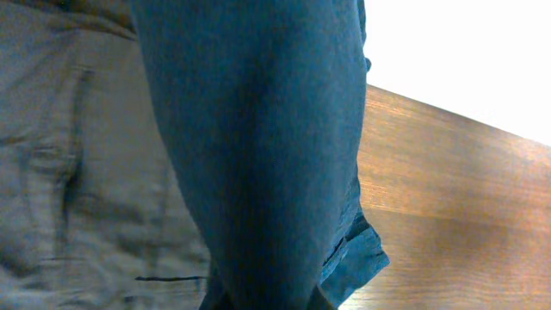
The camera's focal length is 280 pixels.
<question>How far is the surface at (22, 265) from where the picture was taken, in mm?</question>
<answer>Approximately 170 millimeters.</answer>
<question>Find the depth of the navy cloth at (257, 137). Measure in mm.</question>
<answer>Approximately 92 millimeters.</answer>
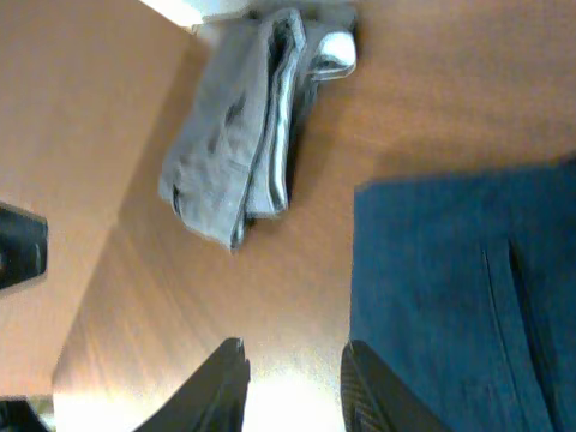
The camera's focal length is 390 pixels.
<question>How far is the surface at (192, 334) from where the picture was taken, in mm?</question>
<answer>Approximately 464 millimeters.</answer>
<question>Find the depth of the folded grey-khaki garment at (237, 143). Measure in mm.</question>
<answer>Approximately 417 millimeters.</answer>
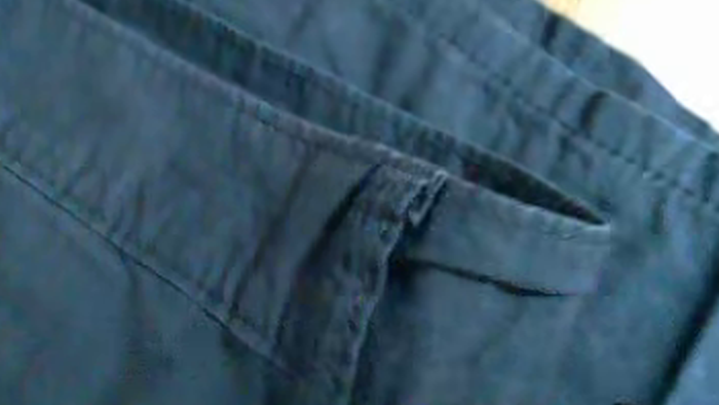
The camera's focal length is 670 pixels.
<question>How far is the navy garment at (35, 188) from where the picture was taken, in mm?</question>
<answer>Approximately 138 millimeters.</answer>
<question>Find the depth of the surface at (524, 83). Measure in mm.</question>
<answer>Approximately 156 millimeters.</answer>
